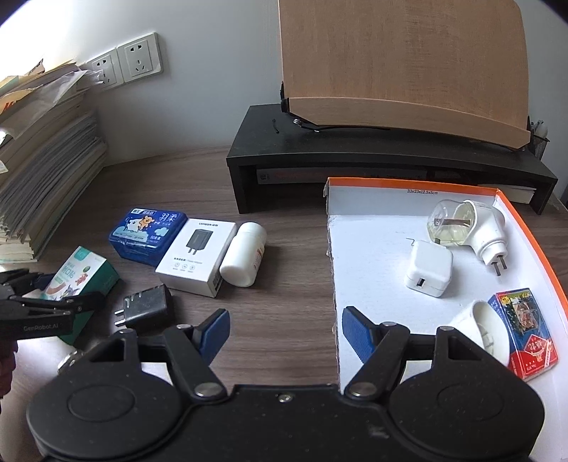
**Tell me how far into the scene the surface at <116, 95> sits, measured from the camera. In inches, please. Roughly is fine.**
15 in

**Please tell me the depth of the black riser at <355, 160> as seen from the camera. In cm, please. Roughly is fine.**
26 cm

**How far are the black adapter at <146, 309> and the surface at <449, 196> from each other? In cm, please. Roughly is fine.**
34 cm

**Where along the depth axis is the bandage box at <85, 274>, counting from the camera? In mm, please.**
216 mm

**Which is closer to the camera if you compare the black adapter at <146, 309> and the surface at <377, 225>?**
The black adapter at <146, 309>

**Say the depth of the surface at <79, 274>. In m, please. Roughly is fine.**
0.22 m

